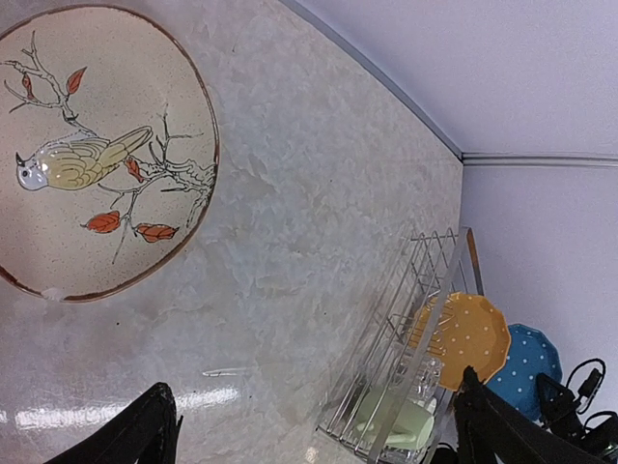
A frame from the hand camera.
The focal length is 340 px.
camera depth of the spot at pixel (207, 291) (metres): 0.297
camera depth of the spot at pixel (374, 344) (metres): 0.531
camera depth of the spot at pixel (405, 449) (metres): 0.417
